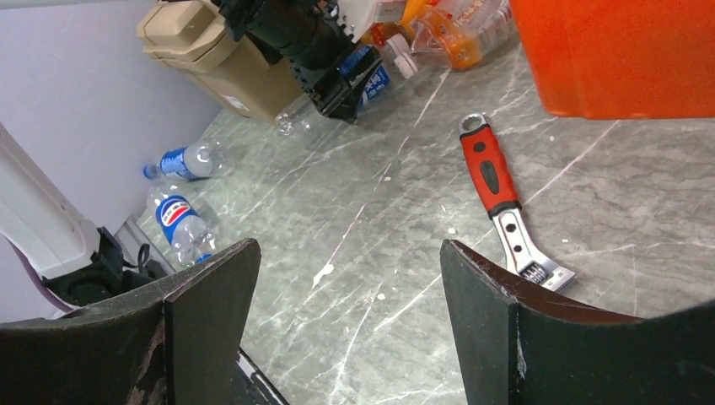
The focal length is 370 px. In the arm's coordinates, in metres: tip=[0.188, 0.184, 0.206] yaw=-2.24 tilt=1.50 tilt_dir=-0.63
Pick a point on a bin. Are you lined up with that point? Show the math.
Bin: pixel (621, 54)
Going straight down, the gripper lands at: (486, 350)
Gap right in the image ≈ 0.155 m
Gap up in the image ≈ 0.173 m
Image right, in the arm's axes = (cos(yaw), sin(yaw)) = (cos(-2.24), sin(-2.24)) = (-0.620, -0.784)
Image up, in the arm's axes = (-sin(yaw), cos(yaw)) = (0.784, -0.620)
Move = gap right × image right + gap up × image up = 0.155 × (-0.620, -0.784) + 0.173 × (0.784, -0.620) = (0.040, -0.229) m
New position = tip + move = (0.188, 0.184) + (0.040, -0.229) = (0.228, -0.045) m
Distance to move = √(0.040² + (-0.229)²) = 0.232 m
Lined up (within 0.02 m)? 0.232 ≥ 0.02, so no
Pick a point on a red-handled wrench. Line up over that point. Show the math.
Red-handled wrench: pixel (529, 263)
Going straight down, the gripper lands at: (486, 350)
Gap right in the image ≈ 0.049 m
Gap up in the image ≈ 0.059 m
Image right, in the arm's axes = (cos(yaw), sin(yaw)) = (cos(-2.24), sin(-2.24)) = (-0.620, -0.784)
Image up, in the arm's axes = (-sin(yaw), cos(yaw)) = (0.784, -0.620)
Move = gap right × image right + gap up × image up = 0.049 × (-0.620, -0.784) + 0.059 × (0.784, -0.620) = (0.016, -0.075) m
New position = tip + move = (0.188, 0.184) + (0.016, -0.075) = (0.204, 0.109) m
Distance to move = √(0.016² + (-0.075)²) = 0.077 m
Lined up before the move (within 0.02 m)? 0.077 ≥ 0.02, so no
